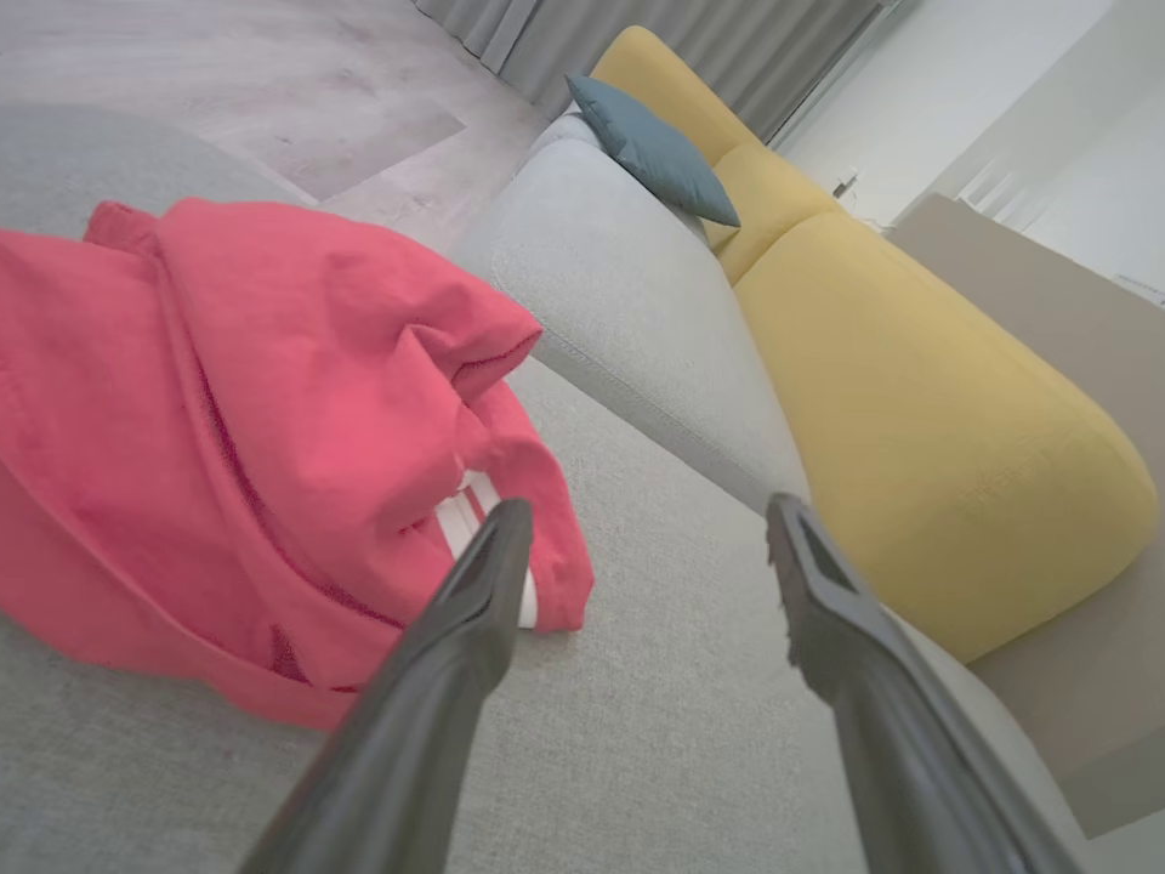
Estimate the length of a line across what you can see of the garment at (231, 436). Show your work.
Actual size ~ 14.5 cm
Endpoints: (231, 203), (231, 701)
Size in the image = 701 - 203 = 498 px
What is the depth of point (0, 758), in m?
0.134
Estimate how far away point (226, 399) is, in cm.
15.0
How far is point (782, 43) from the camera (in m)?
3.124
